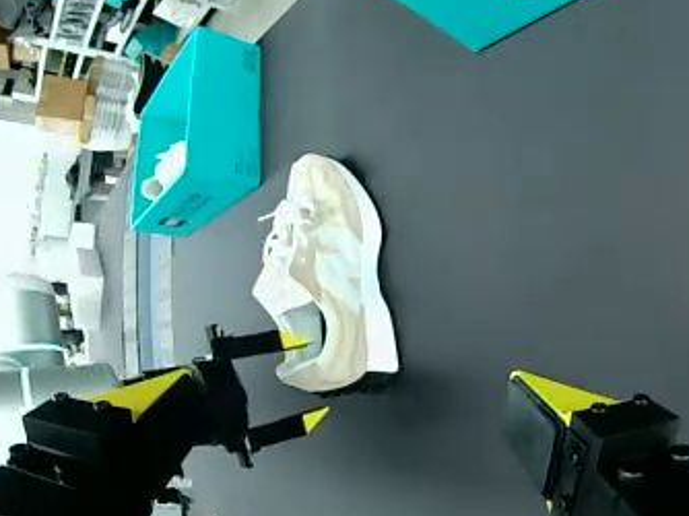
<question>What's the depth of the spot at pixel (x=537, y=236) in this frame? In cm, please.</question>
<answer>I'd say 34.7 centimetres.</answer>
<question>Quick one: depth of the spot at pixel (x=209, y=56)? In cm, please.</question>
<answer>About 68.2 centimetres.</answer>
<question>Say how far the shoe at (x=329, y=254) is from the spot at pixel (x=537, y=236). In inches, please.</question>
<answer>I get 8.2 inches.</answer>
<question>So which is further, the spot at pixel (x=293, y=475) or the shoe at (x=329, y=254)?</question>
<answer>The spot at pixel (x=293, y=475), it's more distant.</answer>
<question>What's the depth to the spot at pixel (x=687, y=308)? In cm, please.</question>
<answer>About 24.3 centimetres.</answer>
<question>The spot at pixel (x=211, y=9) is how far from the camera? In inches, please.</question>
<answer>Roughly 129.1 inches.</answer>
